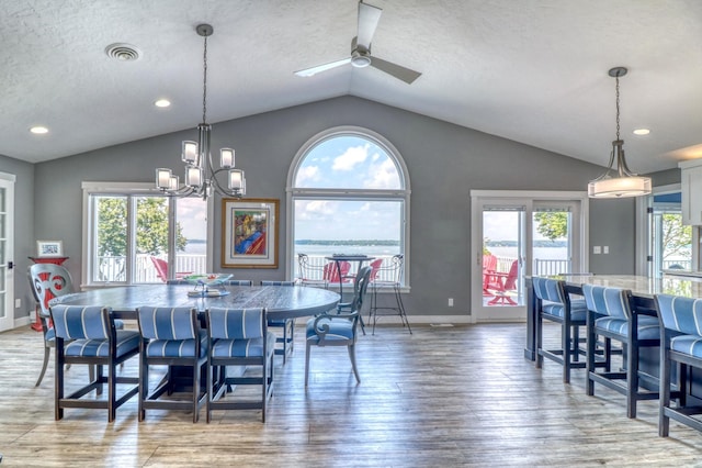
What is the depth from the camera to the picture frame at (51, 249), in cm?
530.7
